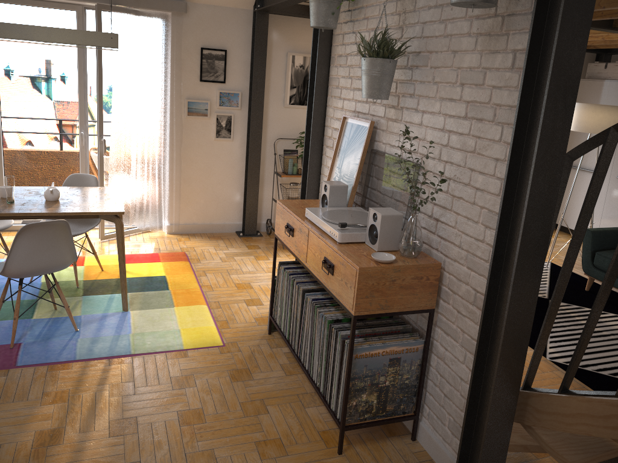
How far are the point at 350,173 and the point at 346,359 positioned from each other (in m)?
1.20

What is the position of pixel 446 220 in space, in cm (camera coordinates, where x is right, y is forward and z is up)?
(64, 251, -5)

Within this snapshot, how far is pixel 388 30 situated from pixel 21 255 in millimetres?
2442

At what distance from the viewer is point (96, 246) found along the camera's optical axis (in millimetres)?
5185

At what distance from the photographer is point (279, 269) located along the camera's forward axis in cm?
350

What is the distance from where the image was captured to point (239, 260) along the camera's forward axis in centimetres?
512

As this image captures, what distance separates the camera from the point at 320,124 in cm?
391

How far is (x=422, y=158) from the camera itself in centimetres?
269

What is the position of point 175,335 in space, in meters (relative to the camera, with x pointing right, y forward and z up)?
(-0.89, 3.55, -0.84)

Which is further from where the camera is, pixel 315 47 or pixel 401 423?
pixel 315 47

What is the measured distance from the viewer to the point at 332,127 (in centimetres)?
377

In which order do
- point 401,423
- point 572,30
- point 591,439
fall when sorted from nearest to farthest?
point 572,30 → point 591,439 → point 401,423

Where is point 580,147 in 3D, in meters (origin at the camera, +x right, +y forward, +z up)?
(1.03, 2.03, 0.23)

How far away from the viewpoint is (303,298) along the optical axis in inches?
122

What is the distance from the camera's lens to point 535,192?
1886 millimetres

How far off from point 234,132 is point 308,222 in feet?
9.71

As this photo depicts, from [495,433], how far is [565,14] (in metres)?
1.58

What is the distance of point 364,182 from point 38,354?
2.21 meters

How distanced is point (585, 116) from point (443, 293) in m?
3.63

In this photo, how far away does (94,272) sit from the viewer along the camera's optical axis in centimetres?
449

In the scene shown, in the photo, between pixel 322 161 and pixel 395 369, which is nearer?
pixel 395 369

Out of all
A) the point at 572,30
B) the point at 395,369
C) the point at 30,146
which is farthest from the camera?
the point at 30,146

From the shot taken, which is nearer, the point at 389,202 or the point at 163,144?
the point at 389,202
